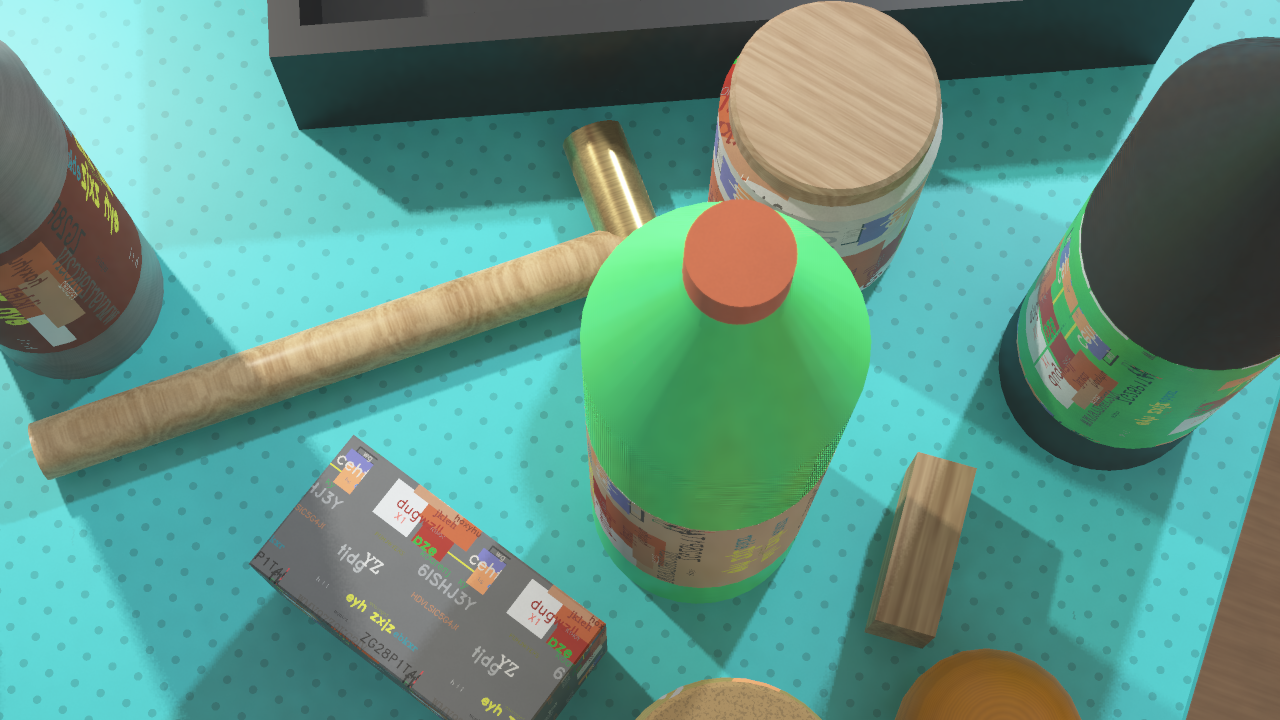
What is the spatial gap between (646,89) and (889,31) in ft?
0.48

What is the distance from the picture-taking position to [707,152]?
0.86m

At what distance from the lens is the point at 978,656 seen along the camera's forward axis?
0.75 metres

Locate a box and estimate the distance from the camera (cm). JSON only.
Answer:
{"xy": [429, 595], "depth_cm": 72.7}

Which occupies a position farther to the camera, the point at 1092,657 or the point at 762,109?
the point at 1092,657

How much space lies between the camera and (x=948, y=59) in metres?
0.85

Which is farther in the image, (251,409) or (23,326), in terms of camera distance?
(251,409)

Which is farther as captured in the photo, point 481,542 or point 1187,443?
point 1187,443

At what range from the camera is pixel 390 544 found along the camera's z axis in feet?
2.40

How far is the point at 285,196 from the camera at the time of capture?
2.786ft

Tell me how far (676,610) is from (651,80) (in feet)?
0.74

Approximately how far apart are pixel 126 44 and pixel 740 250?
1.474 feet

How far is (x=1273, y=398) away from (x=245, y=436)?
434 millimetres

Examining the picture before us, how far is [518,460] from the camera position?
2.683 feet

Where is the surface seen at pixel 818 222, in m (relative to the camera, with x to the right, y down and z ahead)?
(0.067, -0.052, 0.734)

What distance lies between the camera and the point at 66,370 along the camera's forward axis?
813 millimetres

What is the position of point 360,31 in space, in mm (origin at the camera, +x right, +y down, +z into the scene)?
(-113, -132, 789)

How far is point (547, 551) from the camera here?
80.7 centimetres

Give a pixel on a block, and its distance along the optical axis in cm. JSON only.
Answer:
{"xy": [920, 550], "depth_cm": 77.3}
